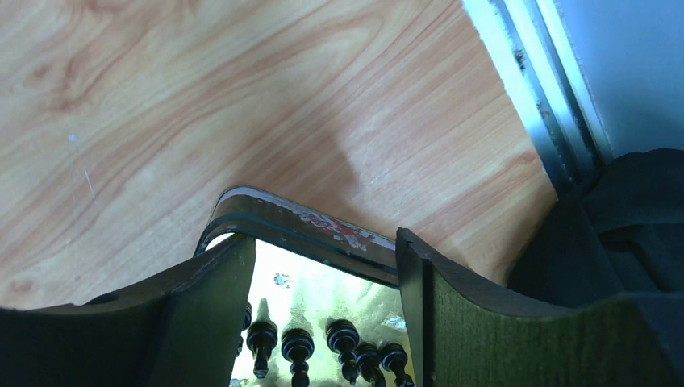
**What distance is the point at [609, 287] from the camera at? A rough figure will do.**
17 centimeters

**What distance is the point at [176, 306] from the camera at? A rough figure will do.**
7 centimeters

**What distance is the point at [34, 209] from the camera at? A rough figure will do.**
16 centimeters

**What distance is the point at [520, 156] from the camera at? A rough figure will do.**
20 centimeters

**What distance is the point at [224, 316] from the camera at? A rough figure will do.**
11 centimeters

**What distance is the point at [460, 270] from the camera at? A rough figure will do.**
10 centimeters

